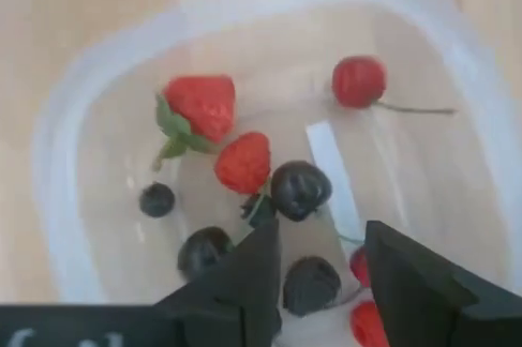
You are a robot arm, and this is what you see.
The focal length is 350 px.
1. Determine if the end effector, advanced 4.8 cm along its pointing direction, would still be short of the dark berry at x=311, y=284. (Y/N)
N
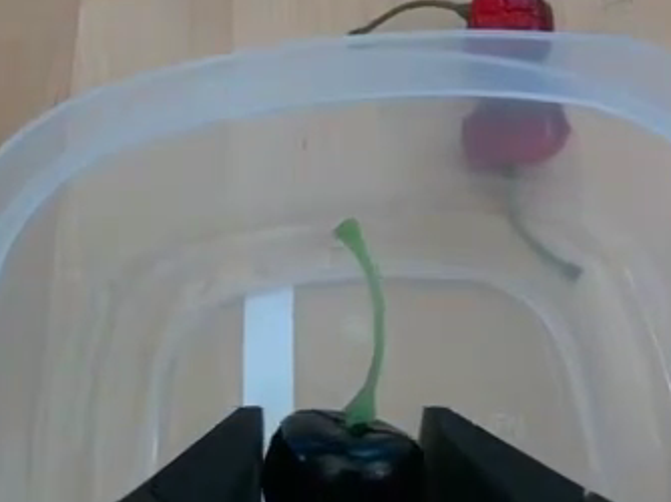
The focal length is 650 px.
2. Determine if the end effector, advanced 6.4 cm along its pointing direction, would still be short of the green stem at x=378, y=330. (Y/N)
N
